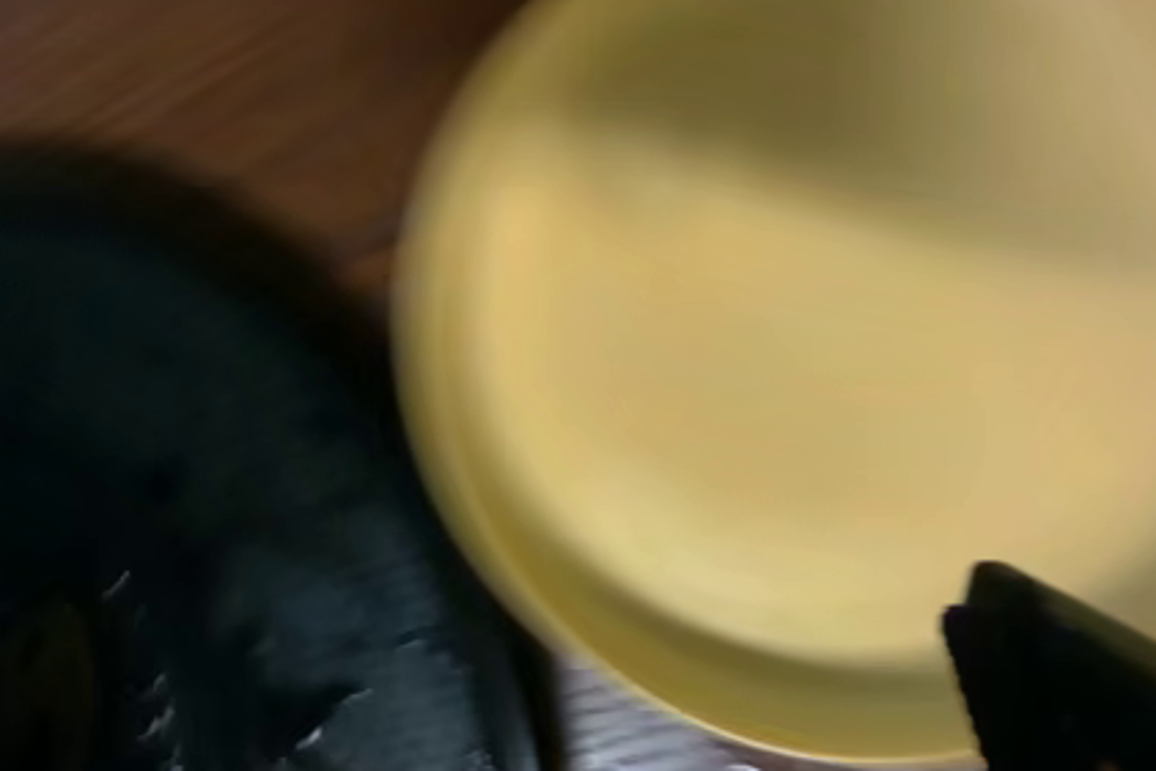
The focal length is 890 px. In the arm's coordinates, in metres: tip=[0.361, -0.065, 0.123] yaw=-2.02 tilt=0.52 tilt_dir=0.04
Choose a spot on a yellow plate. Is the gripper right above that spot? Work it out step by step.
Yellow plate: at (885, 303)
Spot straight below the gripper: (635, 484)
Gap right in the picture: about 0.057 m
Gap up in the picture: about 0.044 m
Picture right, in the arm's axes = (cos(yaw), sin(yaw)) = (cos(-2.02), sin(-2.02)) = (-0.434, -0.901)
Picture up, in the arm's axes = (-sin(yaw), cos(yaw)) = (0.901, -0.434)
Move = gap right * picture right + gap up * picture up = 0.057 * (-0.434, -0.901) + 0.044 * (0.901, -0.434) = (0.015, -0.070) m
New position = tip + move = (0.361, -0.065) + (0.015, -0.070) = (0.376, -0.135) m
Length of the move = sqrt(0.015^2 + (-0.070)^2) = 0.072 m
Lined up (within 0.02 m)? 0.072 >= 0.02, so no
